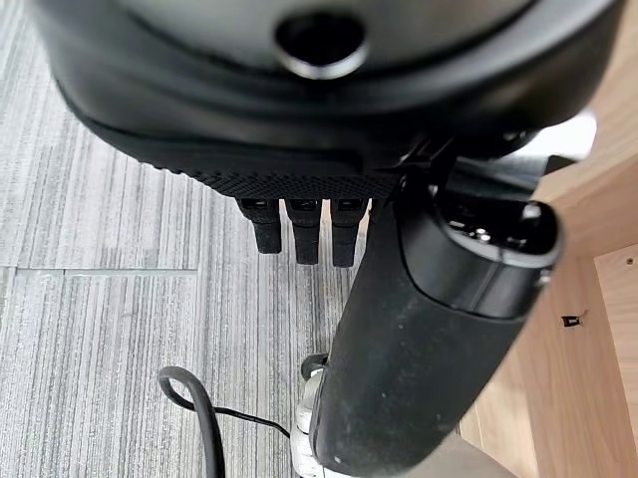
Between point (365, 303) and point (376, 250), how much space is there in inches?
0.50

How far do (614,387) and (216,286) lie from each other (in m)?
0.84

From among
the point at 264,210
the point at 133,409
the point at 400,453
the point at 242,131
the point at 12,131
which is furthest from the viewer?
the point at 12,131

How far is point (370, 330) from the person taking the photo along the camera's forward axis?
0.07 m

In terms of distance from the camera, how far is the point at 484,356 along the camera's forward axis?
0.06 m

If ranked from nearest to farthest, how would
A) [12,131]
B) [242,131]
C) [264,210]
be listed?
[242,131] < [264,210] < [12,131]

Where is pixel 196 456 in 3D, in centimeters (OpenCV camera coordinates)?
(-24.0, 36.2, 53.0)

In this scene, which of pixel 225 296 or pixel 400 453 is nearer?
pixel 400 453

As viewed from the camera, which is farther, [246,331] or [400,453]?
[246,331]

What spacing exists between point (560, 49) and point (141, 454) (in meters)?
0.70

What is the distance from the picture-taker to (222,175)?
0.08m

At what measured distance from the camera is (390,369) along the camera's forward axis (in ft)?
0.22

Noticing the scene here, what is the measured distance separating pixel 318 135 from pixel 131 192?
0.71 metres

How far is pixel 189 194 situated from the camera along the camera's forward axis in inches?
25.24

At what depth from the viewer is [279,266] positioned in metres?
0.64

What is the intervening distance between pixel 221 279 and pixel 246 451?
1.049 ft

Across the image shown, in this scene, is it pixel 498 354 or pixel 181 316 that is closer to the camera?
pixel 498 354

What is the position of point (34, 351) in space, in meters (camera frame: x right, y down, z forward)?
(-0.522, 0.176, 0.521)

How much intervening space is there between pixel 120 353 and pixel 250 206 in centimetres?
58.5

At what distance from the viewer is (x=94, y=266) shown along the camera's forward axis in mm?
574

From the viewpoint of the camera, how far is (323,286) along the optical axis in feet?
2.12

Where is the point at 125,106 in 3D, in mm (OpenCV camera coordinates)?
(-35, -24, 50)

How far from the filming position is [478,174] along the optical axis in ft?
0.19
